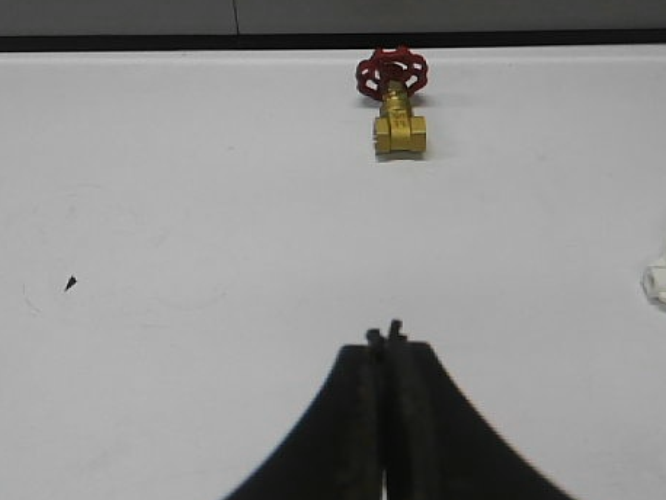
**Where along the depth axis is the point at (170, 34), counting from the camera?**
22.6 inches

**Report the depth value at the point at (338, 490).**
3.0 inches

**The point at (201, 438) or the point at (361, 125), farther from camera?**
the point at (361, 125)

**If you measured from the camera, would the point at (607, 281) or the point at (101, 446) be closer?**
the point at (101, 446)

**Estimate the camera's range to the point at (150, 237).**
17.3 inches

